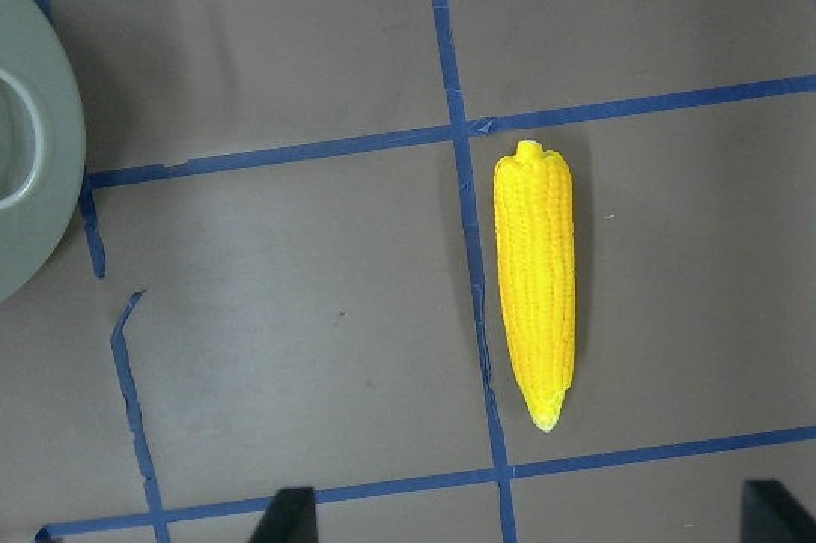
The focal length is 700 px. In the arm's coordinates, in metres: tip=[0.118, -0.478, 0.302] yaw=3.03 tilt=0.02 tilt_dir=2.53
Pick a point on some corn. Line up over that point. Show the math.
Corn: pixel (532, 179)
Going straight down, the gripper lands at: (485, 282)
Gap right in the picture: about 0.027 m
Gap up in the picture: about 0.069 m
Picture right, in the arm's axes = (cos(yaw), sin(yaw)) = (cos(3.03), sin(3.03)) = (-0.994, 0.111)
Picture up, in the arm's axes = (-sin(yaw), cos(yaw)) = (-0.111, -0.994)
Move = gap right * picture right + gap up * picture up = 0.027 * (-0.994, 0.111) + 0.069 * (-0.111, -0.994) = (-0.034, -0.066) m
New position = tip + move = (0.118, -0.478) + (-0.034, -0.066) = (0.084, -0.544) m
Distance to move = sqrt((-0.034)^2 + (-0.066)^2) = 0.074 m
Lined up before the move (within 0.02 m)? 0.074 >= 0.02, so no
